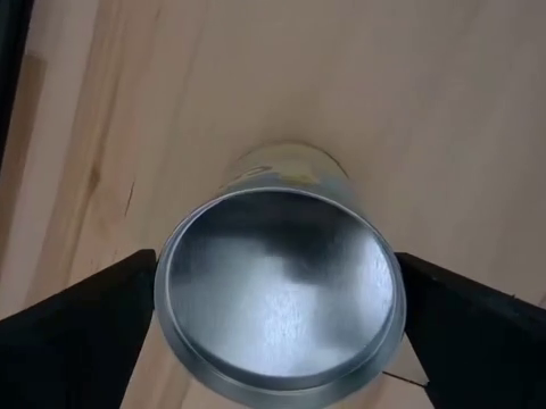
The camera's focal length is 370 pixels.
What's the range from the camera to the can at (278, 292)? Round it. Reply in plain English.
From the viewpoint of this photo, the can at (278, 292) is 10 cm away.
